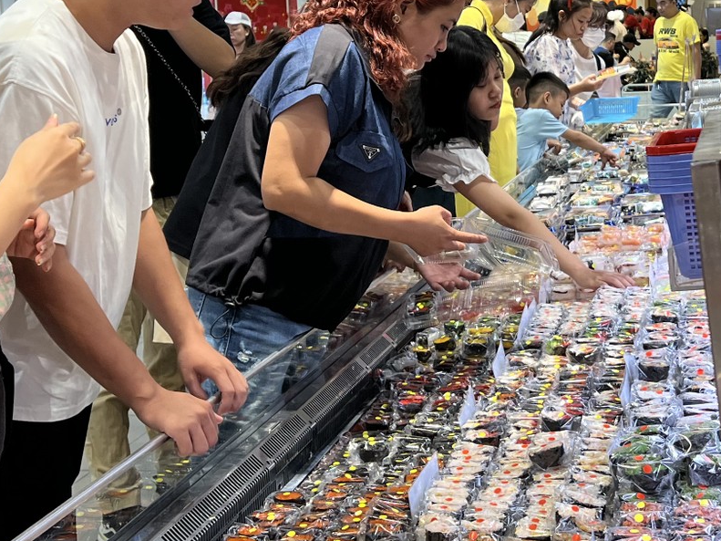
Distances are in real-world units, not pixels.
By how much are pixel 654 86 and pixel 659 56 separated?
572mm

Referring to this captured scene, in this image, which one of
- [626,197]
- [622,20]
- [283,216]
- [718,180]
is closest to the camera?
[718,180]

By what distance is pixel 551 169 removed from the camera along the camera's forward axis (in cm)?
657

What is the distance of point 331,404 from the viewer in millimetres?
2406

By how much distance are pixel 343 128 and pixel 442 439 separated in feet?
2.61

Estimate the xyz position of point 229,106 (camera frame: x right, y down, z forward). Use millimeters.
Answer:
(-339, -430, 3254)

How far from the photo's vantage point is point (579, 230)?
182 inches

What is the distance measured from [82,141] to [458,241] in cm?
132

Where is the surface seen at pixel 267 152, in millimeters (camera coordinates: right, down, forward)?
(-200, -258, 2719)

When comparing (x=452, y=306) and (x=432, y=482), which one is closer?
(x=432, y=482)

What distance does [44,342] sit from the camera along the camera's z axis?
2.31m

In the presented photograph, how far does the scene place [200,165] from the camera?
318 centimetres

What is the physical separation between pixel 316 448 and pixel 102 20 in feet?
2.81

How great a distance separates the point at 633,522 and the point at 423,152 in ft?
6.77

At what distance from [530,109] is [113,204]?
4.89 m

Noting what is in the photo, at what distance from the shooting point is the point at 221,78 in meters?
3.30

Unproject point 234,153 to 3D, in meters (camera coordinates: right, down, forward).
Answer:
(-0.29, -0.27, 2.90)

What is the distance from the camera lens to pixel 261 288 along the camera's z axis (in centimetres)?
286

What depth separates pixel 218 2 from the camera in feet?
79.6

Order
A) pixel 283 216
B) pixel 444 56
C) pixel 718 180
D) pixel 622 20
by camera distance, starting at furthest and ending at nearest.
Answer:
pixel 622 20 → pixel 444 56 → pixel 283 216 → pixel 718 180

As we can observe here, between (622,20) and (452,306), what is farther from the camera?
(622,20)

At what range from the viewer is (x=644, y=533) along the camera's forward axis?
1.89 m

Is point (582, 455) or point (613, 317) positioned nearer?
point (582, 455)
